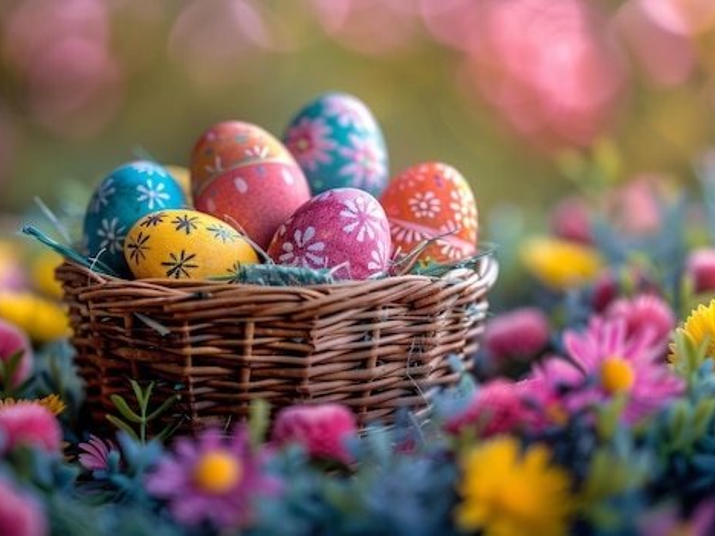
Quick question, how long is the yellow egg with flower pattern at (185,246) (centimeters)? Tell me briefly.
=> Roughly 5.4 centimetres.
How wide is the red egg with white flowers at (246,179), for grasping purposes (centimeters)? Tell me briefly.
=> Best guess: 4.4 centimetres.
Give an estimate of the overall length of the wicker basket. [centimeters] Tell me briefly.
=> About 16.0 centimetres, I think.
